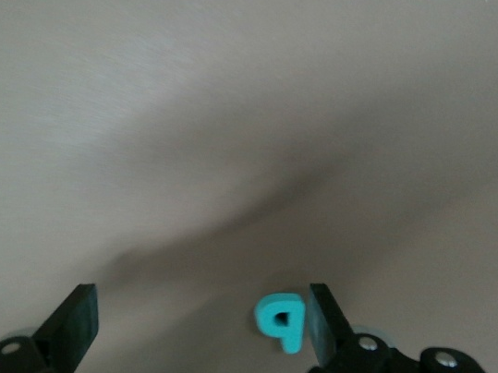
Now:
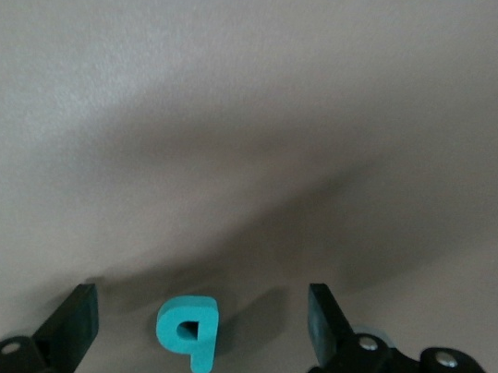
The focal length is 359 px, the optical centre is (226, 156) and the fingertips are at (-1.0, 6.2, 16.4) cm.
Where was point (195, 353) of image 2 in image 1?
[287, 337]
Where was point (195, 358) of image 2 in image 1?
[287, 341]
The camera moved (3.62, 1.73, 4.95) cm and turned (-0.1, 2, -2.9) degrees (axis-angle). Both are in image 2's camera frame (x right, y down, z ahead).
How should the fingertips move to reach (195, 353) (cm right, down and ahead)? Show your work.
Same point in image 1: (287, 337)
Lens distortion: small
Corrected for the turn = (287, 337) rotated by (0.1, -2, 2.9) degrees = (265, 338)
Parallax in x = 265 − 195 = 70 px
Pixels from centre = 265 − 226 = 39 px
Depth = (focal length × move right − pixels from centre × move ahead) / parallax = (359 × 3.62 − 39 × 4.95) / 70 = (1299.58 − 193.05) / 70 = 1106.53 / 70 = 15.8 cm
Right of the camera = (x − centre x) × depth / focal length = (195 − 226) × 15.8 / 359 = -1.4 cm
Down from the camera = (y − centre y) × depth / focal length = (353 − 156) × 15.8 / 359 = 8.7 cm
From the fingertips = (right, down, depth) − fingertips = (-1.4, 8.7, 15.8) − (-1.0, 6.2, 16.4) = (-0.4, 2.5, -0.6) cm
Between the fingers? no
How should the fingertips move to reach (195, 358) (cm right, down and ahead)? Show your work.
Same point in image 1: (287, 341)
Lens distortion: small
Corrected for the turn = (287, 341) rotated by (0.1, -2, 2.9) degrees = (265, 342)
Parallax in x = 265 − 195 = 70 px
Pixels from centre = 265 − 226 = 39 px
Depth = (focal length × move right − pixels from centre × move ahead) / parallax = (359 × 3.62 − 39 × 4.95) / 70 = (1299.58 − 193.05) / 70 = 1106.53 / 70 = 15.8 cm
Right of the camera ≈ -1.4 cm
Down from the camera ≈ 9.0 cm
From the fingertips = (right, down, depth) − fingertips = (-1.4, 9.0, 15.8) − (-1.0, 6.2, 16.4) = (-0.4, 2.8, -0.6) cm
Between the fingers? no
